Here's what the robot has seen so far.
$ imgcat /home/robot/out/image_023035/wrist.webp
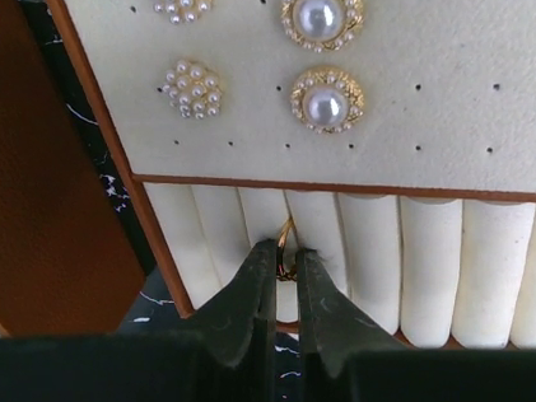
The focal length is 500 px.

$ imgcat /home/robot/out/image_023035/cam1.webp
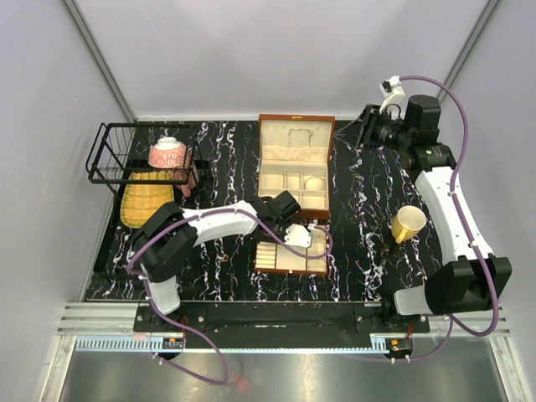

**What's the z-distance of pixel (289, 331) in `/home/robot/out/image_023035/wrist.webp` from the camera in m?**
0.166 meters.

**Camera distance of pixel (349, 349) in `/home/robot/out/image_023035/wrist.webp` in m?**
0.072 meters.

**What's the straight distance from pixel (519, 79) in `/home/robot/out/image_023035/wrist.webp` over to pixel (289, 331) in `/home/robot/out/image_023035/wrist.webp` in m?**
0.109 meters.

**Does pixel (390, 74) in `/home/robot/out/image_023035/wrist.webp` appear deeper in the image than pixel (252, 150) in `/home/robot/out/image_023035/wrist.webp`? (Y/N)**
N.

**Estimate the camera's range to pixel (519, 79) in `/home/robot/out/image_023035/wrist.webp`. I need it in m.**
0.089 meters.

